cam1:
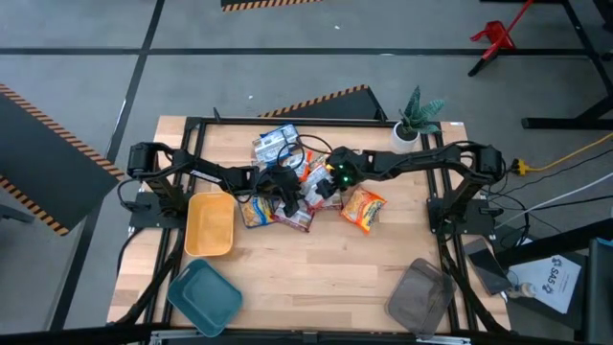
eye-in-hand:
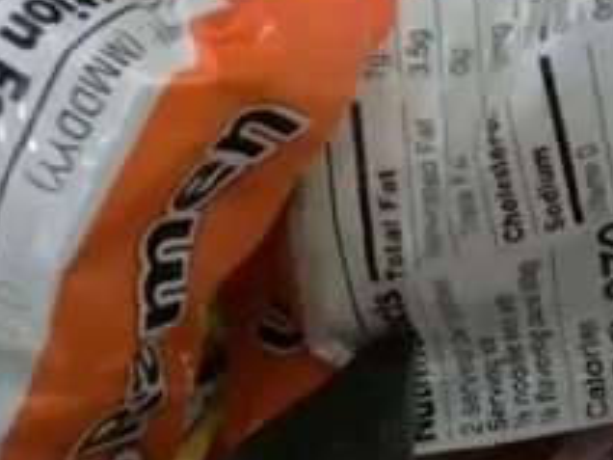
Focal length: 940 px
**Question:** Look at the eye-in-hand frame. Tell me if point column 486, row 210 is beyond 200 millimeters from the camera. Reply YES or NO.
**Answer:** NO

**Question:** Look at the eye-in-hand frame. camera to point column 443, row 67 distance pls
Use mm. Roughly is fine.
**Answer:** 104 millimeters

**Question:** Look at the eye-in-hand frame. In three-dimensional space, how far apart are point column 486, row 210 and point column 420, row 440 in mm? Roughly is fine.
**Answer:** 31 millimeters

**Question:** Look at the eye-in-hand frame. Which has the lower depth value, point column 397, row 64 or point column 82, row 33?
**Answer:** point column 82, row 33

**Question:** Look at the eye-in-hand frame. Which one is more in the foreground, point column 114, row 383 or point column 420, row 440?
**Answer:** point column 114, row 383

